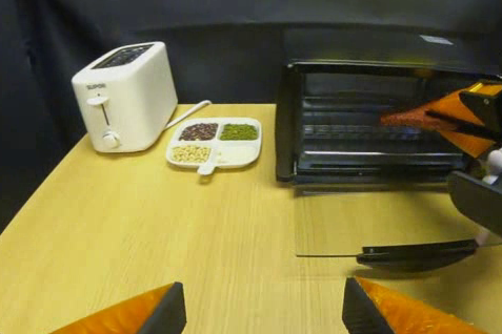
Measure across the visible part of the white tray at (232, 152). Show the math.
True span ~ 15.1 cm
Edges: (167, 147), (261, 144)
Span in the image = sqrt((261 - 167)**2 + (147 - 144)**2) = 94 px
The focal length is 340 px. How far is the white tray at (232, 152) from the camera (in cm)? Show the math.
Distance from the camera = focal length * true span / span in the image = 340 * 15.1 / 94 = 54.6 cm
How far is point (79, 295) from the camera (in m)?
0.288
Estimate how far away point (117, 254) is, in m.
0.345
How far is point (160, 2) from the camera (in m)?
0.608
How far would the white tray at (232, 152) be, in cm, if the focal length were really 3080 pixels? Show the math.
Distance from the camera = focal length * true span / span in the image = 3080 * 15.1 / 94 = 494.8 cm
